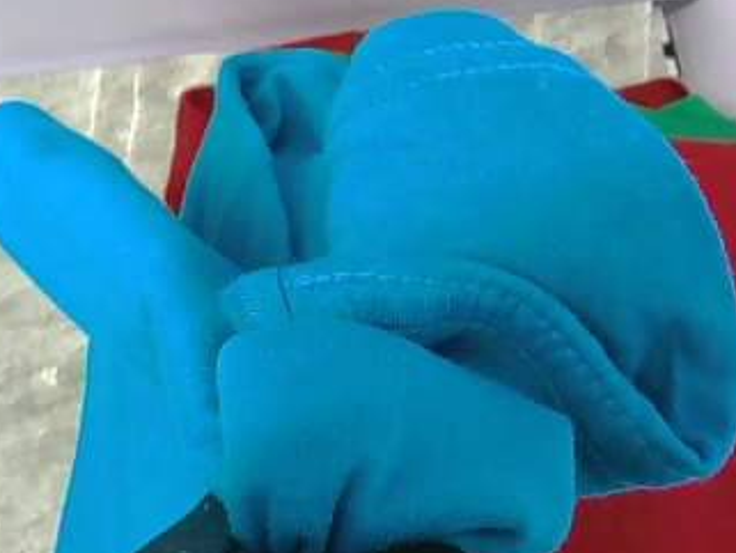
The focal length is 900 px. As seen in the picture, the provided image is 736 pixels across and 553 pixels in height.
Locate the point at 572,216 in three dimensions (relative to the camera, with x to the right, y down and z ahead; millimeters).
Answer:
(29, -8, 129)

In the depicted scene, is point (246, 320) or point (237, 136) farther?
point (237, 136)

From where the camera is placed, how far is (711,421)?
0.13 meters

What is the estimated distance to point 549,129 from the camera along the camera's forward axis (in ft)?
0.44

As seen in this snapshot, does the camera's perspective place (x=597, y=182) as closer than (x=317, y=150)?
Yes

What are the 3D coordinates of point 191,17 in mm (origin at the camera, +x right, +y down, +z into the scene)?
(-76, -111, 394)

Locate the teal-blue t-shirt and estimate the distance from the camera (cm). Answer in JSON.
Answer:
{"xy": [402, 326], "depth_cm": 11.7}

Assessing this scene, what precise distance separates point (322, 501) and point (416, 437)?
0.01 meters

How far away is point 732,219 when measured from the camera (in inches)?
14.94

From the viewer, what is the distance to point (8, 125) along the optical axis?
166mm

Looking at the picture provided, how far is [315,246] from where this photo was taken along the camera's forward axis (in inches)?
5.96

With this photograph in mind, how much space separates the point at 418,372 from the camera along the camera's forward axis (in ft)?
0.35

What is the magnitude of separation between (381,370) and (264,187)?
5.8cm

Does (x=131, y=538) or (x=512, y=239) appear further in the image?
(x=131, y=538)

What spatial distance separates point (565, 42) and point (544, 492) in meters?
0.38

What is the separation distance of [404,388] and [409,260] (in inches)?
0.86

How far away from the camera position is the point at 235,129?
15.7 centimetres

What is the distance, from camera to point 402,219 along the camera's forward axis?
0.428ft
